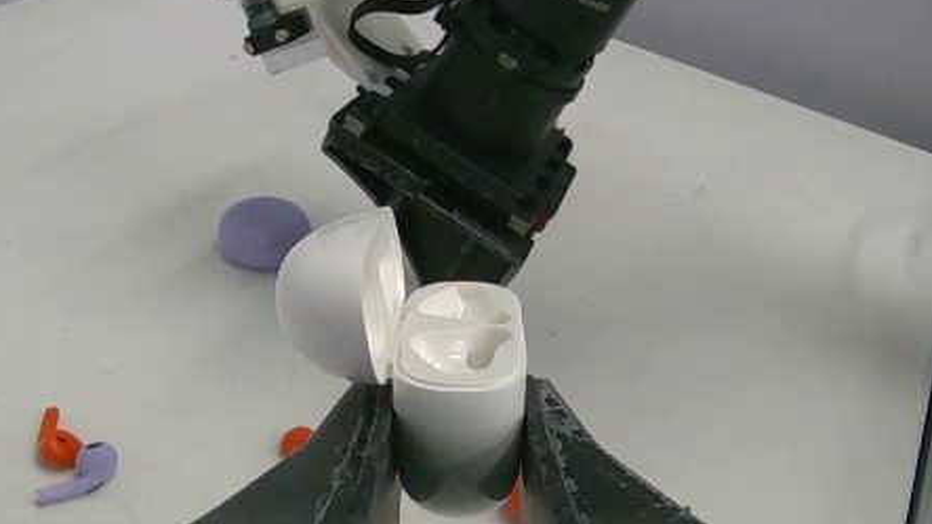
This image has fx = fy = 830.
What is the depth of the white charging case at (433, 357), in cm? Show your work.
True span ≈ 4.7 cm
Opposite edges: (331, 226), (518, 467)
Apparent span = √((518 − 331)² + (467 − 226)²) = 305 px
Depth = focal length × true span ÷ apparent span = 830 × 4.7 ÷ 305 = 12.8 cm
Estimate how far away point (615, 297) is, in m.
0.464
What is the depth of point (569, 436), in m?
0.112
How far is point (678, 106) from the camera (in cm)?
66.5
